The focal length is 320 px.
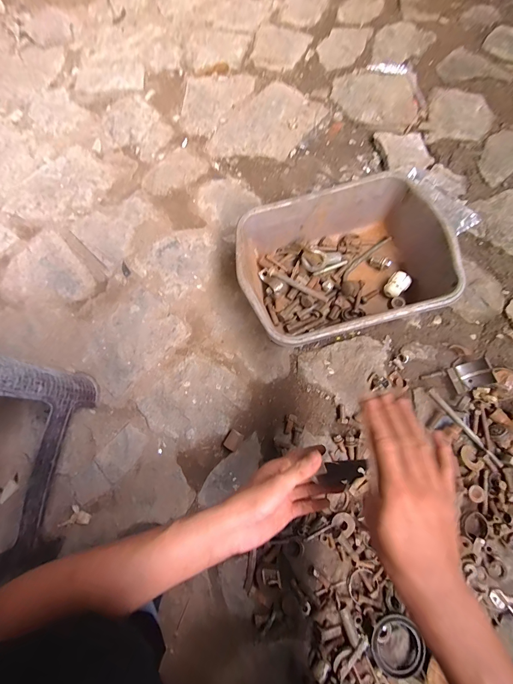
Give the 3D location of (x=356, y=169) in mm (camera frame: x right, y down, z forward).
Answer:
(228, -396, 723)

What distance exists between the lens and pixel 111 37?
2.956 feet

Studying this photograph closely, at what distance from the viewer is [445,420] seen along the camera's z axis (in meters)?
0.526

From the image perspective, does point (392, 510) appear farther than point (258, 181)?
No

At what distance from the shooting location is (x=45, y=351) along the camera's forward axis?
62.6 centimetres

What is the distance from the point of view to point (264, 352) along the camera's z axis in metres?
0.600

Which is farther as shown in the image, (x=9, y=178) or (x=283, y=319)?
(x=9, y=178)

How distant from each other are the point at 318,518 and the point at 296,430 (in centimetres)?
13.9

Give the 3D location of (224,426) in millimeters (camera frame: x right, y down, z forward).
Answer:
(-57, 149, 559)

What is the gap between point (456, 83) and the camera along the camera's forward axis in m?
0.762

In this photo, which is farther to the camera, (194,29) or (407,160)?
(194,29)

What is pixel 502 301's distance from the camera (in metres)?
0.591

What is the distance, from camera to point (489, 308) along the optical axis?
59.0cm

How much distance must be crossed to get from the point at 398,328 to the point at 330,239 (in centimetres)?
22.1

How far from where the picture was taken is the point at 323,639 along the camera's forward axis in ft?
1.500

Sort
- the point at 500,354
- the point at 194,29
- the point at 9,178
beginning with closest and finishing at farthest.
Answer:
1. the point at 500,354
2. the point at 9,178
3. the point at 194,29

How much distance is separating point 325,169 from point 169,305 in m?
0.470

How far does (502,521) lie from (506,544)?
3.1 centimetres

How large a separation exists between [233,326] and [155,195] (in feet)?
1.256

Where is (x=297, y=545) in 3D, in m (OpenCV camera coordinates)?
(0.064, 0.317, 0.491)

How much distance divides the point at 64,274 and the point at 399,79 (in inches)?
35.89

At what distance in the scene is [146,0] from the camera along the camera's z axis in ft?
3.083

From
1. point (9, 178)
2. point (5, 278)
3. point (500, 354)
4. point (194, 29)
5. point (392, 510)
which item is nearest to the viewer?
point (392, 510)
